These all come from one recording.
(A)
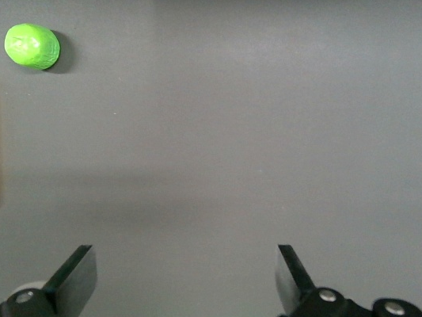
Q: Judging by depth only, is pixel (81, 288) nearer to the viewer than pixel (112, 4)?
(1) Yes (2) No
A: (1)
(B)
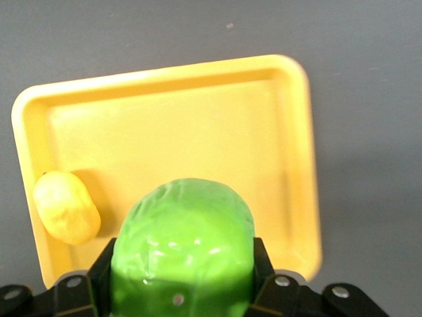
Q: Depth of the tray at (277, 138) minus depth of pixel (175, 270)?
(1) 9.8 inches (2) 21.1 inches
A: (1)
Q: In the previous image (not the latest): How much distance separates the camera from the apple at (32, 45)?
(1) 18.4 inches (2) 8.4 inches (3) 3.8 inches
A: (1)
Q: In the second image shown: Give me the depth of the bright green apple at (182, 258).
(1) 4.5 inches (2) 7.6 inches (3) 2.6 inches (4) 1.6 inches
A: (1)
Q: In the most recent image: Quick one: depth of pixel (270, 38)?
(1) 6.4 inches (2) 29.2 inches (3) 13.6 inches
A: (3)
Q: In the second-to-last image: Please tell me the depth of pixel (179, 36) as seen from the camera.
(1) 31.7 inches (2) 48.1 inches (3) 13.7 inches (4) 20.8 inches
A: (4)
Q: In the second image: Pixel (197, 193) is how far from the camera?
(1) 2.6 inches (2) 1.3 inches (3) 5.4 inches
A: (3)
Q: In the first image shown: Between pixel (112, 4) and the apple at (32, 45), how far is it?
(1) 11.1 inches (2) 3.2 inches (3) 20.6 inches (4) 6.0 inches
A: (4)
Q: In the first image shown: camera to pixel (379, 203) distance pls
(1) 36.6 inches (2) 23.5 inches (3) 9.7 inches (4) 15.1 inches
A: (2)
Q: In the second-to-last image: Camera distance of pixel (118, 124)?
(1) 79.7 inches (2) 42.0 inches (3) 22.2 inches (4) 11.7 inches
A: (3)
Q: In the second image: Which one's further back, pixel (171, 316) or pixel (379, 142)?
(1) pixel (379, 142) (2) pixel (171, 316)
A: (1)
